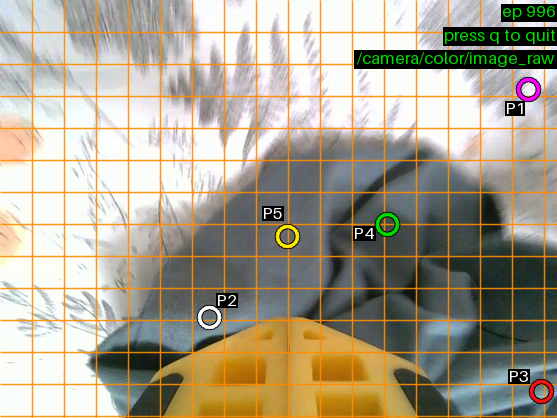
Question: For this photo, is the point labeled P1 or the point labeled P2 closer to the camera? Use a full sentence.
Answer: Of the point labeled P1 and the point labeled P2, nearest the camera position is the point labeled P2.

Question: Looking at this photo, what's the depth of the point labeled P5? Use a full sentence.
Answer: From where the picture was taken, the point labeled P5 is about 6.2 in away.

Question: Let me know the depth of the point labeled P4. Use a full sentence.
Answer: Looking through the camera, the point labeled P4 is about 7.6 in away.

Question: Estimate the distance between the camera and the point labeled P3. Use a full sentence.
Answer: The picture puts the point labeled P3 at a depth of 5.4 in.

